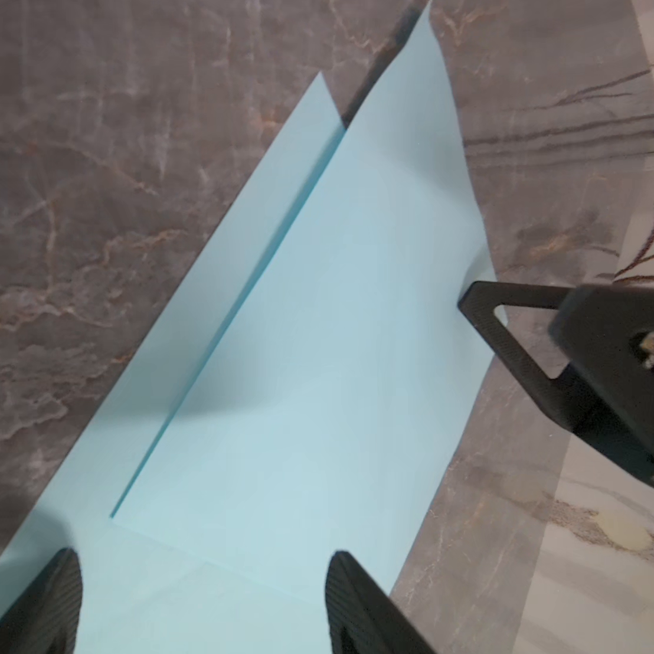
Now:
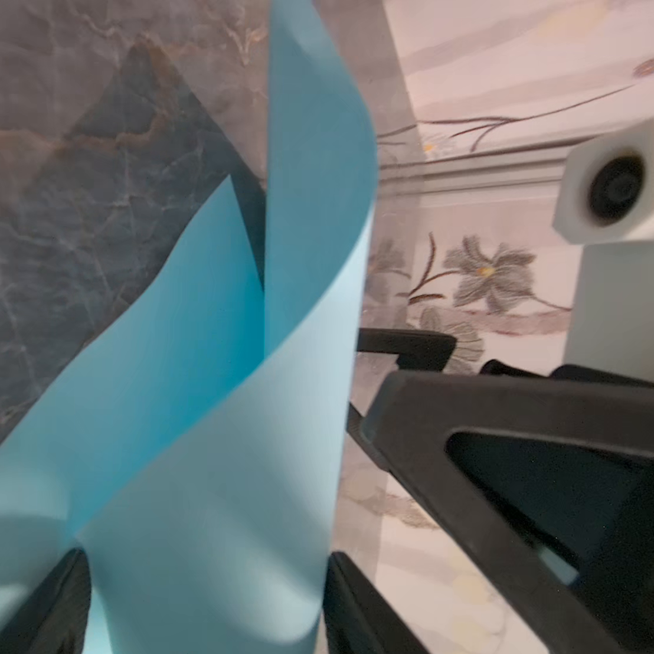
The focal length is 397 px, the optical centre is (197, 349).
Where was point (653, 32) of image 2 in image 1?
out of view
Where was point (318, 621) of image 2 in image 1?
moved
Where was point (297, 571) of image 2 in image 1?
moved
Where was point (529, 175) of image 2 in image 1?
out of view
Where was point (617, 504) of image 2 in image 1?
out of view
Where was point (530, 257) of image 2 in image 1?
out of view
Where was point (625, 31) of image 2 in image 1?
out of view
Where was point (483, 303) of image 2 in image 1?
out of view
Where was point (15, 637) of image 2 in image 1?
on the gripper
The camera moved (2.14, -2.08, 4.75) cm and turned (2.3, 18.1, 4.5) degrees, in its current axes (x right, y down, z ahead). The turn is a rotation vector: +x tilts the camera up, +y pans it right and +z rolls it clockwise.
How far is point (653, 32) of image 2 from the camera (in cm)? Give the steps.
Same point in image 1: out of view, so can't triangulate
Depth ≈ 28.1 cm
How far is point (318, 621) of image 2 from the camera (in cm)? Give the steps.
Same point in image 1: it moved, so can't triangulate
Depth ≈ 7.5 cm
